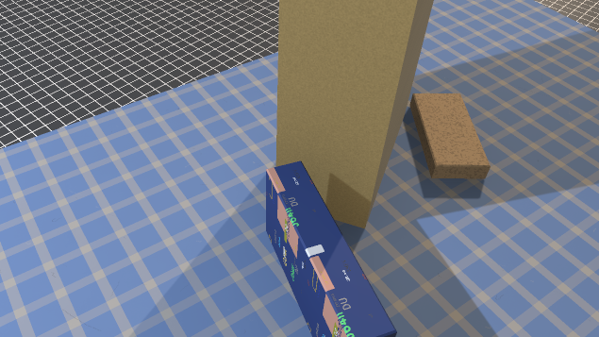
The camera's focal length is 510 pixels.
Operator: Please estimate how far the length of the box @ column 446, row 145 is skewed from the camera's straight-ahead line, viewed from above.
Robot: About 5 degrees
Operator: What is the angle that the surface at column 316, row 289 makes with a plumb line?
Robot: About 0 degrees
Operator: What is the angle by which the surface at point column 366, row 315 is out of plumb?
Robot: About 90 degrees
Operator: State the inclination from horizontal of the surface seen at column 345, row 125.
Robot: About 90 degrees
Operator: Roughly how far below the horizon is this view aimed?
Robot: About 45 degrees
